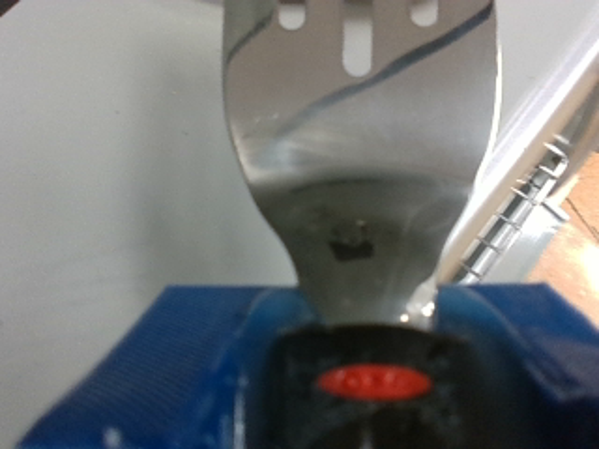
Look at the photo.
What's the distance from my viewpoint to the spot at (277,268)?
185mm.
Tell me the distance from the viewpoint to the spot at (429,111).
97mm.
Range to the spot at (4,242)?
186mm.
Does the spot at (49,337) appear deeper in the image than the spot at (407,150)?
Yes.
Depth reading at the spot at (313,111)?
98mm.
